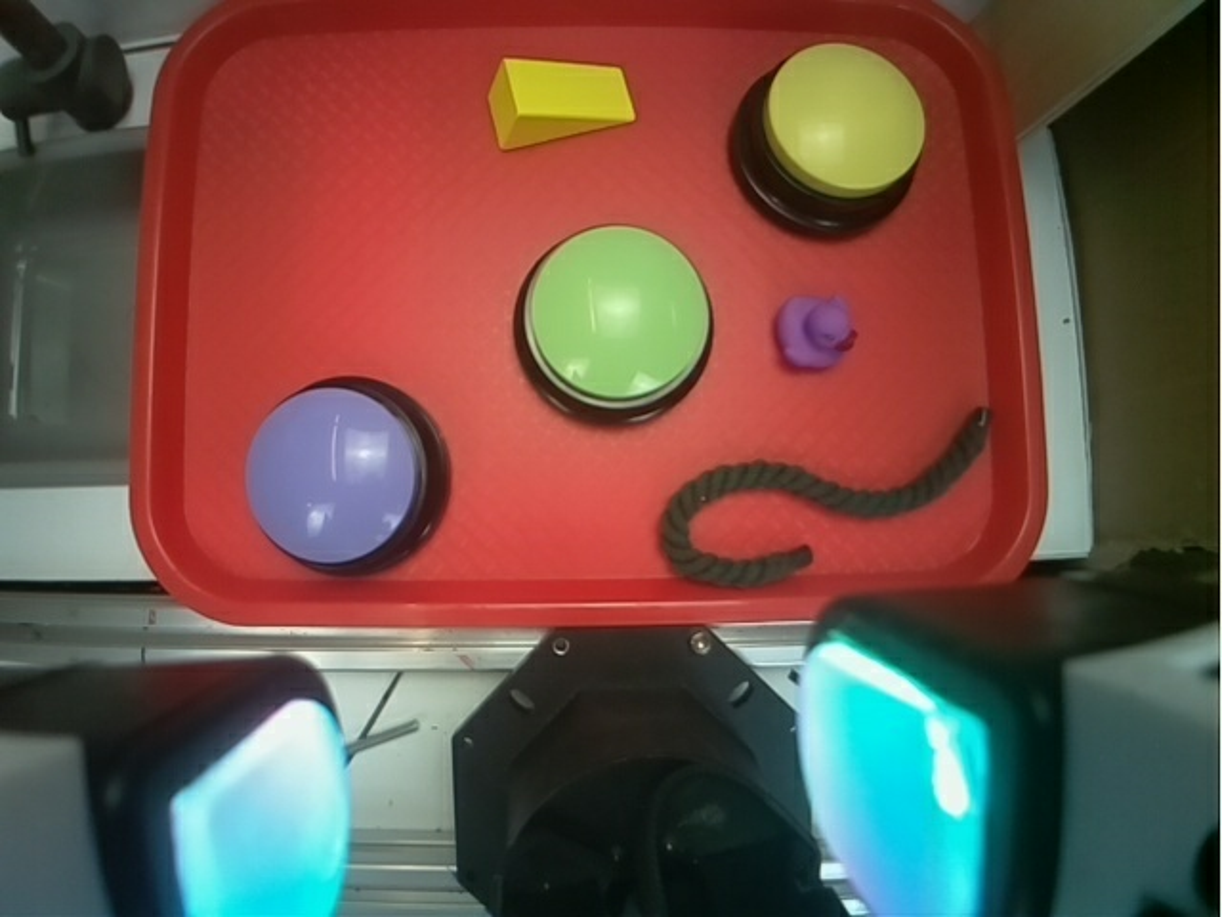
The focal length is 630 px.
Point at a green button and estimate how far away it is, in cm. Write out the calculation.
Location: (613, 316)
Opposite edges: (614, 226), (614, 421)
Size in the image = 421 - 226 = 195 px
Physical size: about 7.9 cm
Depth = focal length * physical size / size in the image = 630 * 7.9 / 195 = 25.5 cm
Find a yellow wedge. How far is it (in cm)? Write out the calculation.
Location: (556, 102)
Opposite edges: (491, 109), (623, 78)
Size in the image = sqrt((623 - 491)^2 + (109 - 78)^2) = 136 px
Physical size: about 6.4 cm
Depth = focal length * physical size / size in the image = 630 * 6.4 / 136 = 29.6 cm
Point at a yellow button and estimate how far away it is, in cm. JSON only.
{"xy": [842, 121], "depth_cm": 26.3}
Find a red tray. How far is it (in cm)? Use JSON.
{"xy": [191, 287], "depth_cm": 28.2}
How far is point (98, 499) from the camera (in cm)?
28.6
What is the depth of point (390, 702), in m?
0.280
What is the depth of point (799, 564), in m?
0.275
